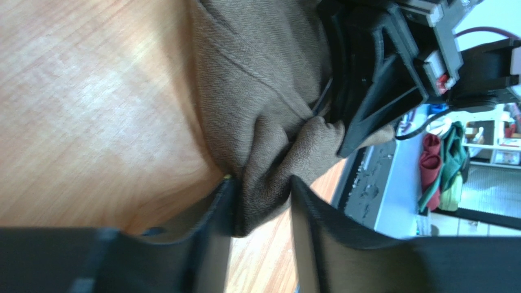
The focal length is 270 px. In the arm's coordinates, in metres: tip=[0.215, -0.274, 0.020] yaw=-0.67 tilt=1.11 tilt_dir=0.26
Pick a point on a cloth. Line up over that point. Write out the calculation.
Cloth: pixel (263, 66)
Spot straight below the gripper: (262, 182)
Gap right in the image ≈ 0.000 m
Gap up in the image ≈ 0.064 m
Image right, in the arm's axes = (cos(yaw), sin(yaw)) = (cos(-0.67), sin(-0.67)) = (0.784, -0.621)
Image up, in the arm's axes = (-sin(yaw), cos(yaw)) = (0.621, 0.784)
Move = gap right × image right + gap up × image up = 0.000 × (0.784, -0.621) + 0.064 × (0.621, 0.784) = (0.040, 0.050) m
Goal = tip + move = (0.215, -0.274) + (0.040, 0.050) = (0.255, -0.224) m
Distance to move = √(0.040² + 0.050²) = 0.064 m
Already lined up (within 0.02 m)? 0.064 ≥ 0.02, so no
